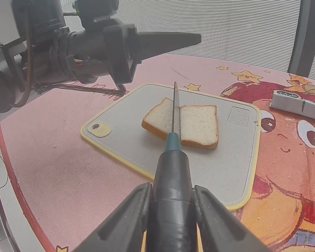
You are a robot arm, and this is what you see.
(1) what is distance between the knife near (173, 159) and the bread near (195, 124)
(Unit: millimetres)
Solution: 126 mm.
(2) How far from point (91, 121) is the cutting board near (126, 144) (millimetres)?
Solution: 95 mm.
(3) Tell me the distance between the camera and the knife near (173, 159). (Unit: millimetres)
Solution: 88 mm.
(4) depth of point (111, 71)
(Unit: millimetres)
Solution: 125 mm.
(5) Can you tell how far the cutting board near (126, 144) is from the camera (millimetres)?
Solution: 207 mm.
